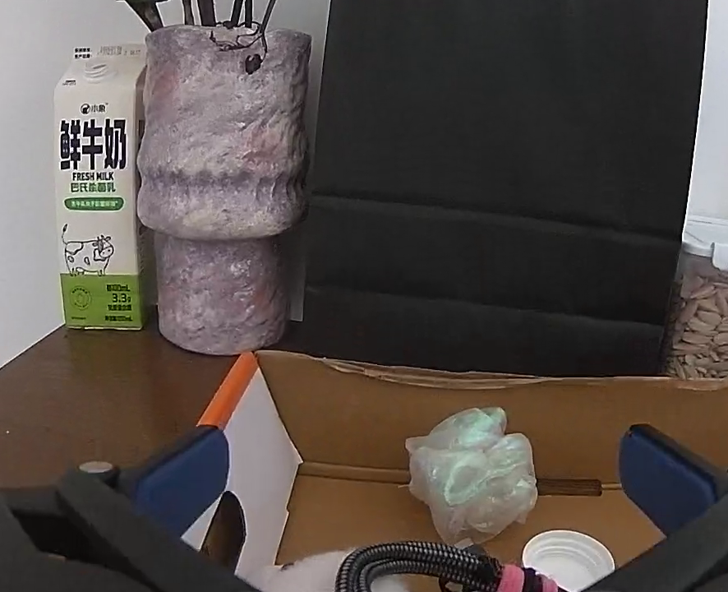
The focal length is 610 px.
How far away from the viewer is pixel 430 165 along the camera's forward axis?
398 mm

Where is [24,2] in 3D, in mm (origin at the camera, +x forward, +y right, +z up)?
(513, -361, 297)

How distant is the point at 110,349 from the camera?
46.4 cm

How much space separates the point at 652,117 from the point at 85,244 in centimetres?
43.8

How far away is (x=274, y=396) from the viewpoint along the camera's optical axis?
1.024ft

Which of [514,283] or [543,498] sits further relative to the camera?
[514,283]

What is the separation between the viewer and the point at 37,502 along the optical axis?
0.087m

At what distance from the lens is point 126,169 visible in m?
0.454

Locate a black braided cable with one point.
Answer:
(422, 564)

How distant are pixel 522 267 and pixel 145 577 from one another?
36.7 centimetres

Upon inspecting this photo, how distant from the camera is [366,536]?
280 mm

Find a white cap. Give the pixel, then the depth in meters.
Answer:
[566,554], 0.244 meters

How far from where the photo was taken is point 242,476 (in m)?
0.253

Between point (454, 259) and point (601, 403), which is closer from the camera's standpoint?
point (601, 403)

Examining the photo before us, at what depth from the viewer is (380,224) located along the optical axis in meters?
0.414

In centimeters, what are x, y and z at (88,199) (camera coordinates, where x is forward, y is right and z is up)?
(45.7, -22.4, 7.6)

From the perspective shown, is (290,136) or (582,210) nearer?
(582,210)

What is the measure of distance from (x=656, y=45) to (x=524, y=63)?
0.294 ft

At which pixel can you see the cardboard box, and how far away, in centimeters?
[513,396], 30.0 centimeters

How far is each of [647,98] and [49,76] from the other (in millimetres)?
542

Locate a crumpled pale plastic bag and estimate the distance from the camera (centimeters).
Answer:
(476,480), 25.7 centimeters
